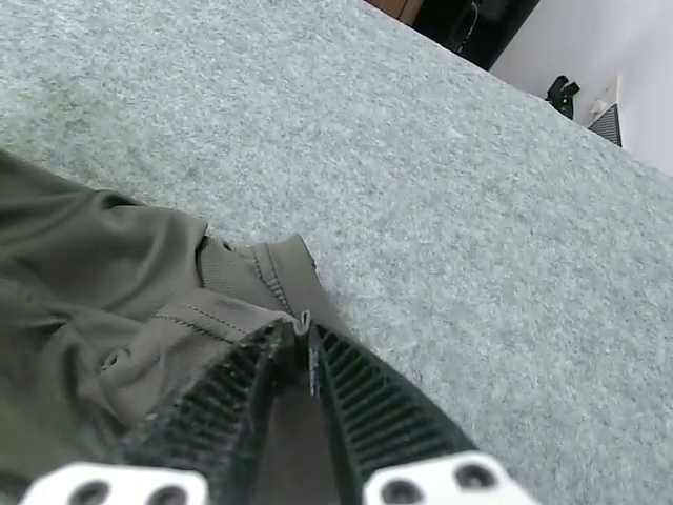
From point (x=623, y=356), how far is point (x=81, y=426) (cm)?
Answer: The distance is about 29.2 cm.
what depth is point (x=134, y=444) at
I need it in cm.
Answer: About 8.3 cm from the camera.
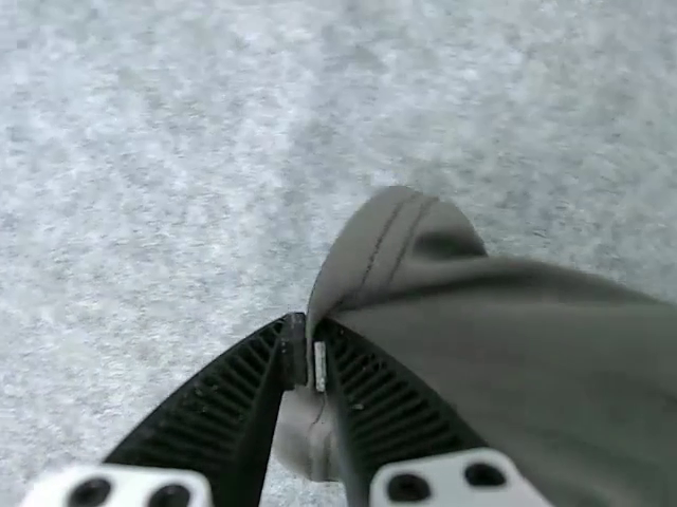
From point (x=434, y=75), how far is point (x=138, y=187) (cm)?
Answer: The distance is about 11.7 cm.
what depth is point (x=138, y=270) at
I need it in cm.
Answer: About 18.8 cm from the camera.
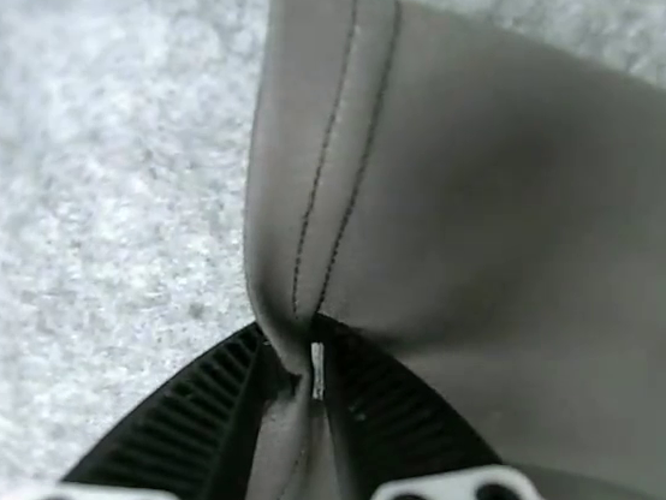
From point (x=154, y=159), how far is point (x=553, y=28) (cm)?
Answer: The distance is about 6.5 cm.
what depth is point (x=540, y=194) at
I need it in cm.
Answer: About 9.7 cm from the camera.
